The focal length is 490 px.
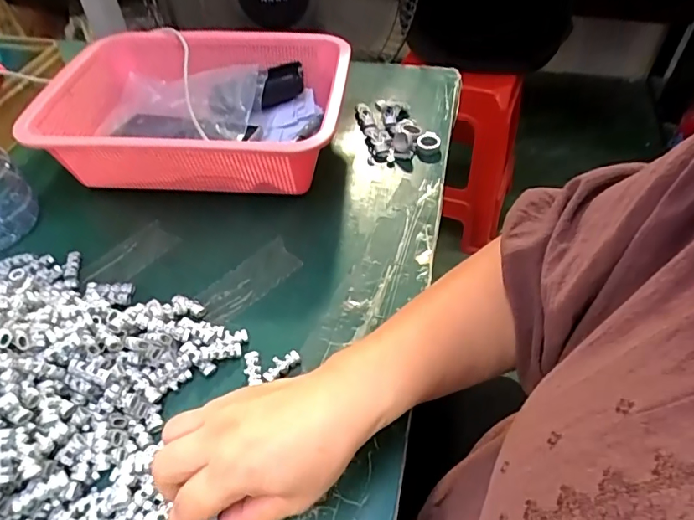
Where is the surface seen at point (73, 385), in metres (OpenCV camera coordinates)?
(-0.187, 0.086, 0.330)

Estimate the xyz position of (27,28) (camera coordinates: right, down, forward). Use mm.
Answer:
(-1260, -913, 1948)

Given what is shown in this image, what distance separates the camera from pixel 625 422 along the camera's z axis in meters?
0.184

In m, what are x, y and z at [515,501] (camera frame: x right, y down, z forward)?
(0.074, 0.106, 0.210)

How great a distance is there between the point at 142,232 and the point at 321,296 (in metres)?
0.193

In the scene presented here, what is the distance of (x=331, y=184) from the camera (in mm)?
501

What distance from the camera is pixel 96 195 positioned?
50.5 cm

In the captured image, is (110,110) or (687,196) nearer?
(687,196)

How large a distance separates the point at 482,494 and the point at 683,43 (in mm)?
2404

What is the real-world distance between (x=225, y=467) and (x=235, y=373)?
0.394 feet

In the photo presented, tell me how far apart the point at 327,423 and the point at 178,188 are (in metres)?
0.325

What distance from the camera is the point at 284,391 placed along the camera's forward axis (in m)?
0.280

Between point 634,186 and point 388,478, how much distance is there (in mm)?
230

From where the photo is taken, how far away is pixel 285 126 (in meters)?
0.541

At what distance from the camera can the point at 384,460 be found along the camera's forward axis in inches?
12.57

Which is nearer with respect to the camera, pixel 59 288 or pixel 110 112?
pixel 59 288

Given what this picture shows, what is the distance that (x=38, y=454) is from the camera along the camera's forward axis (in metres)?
0.293

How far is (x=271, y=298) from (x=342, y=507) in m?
0.177

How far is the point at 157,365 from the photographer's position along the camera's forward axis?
1.173ft

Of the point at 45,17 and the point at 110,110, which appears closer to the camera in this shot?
the point at 110,110

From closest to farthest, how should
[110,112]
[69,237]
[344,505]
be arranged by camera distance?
[344,505]
[69,237]
[110,112]

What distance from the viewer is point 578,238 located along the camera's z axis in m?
0.291

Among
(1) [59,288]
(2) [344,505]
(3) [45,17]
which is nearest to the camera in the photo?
(2) [344,505]
